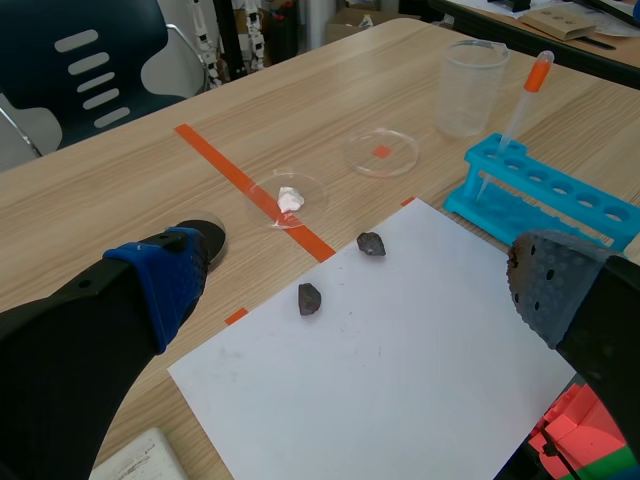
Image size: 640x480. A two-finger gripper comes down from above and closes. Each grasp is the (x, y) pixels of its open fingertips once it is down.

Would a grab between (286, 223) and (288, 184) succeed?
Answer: Yes

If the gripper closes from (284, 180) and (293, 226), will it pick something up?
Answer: Yes

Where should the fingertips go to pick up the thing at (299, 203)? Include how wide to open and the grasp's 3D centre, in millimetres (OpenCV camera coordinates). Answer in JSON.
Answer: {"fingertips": [[269, 203], [313, 202]], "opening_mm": 47, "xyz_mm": [-35, -48, 426]}

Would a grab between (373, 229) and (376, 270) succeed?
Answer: Yes

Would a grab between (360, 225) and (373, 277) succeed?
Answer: Yes

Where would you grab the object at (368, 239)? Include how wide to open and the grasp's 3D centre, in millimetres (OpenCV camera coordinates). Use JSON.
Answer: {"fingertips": [[344, 242], [399, 250]], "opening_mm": 53, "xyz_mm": [46, -1, 379]}

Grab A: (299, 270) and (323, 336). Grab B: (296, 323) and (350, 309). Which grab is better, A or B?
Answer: A

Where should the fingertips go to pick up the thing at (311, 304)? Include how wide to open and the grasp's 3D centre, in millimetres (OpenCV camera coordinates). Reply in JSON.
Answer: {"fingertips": [[287, 306], [333, 297]], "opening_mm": 40, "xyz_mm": [-11, 47, 339]}

